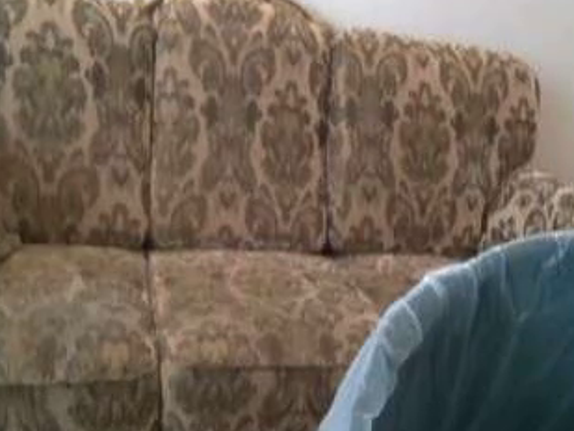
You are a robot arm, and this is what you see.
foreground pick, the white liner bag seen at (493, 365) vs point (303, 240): The white liner bag seen at (493, 365).
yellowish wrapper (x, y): Not in frame.
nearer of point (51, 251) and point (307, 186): Point (51, 251).
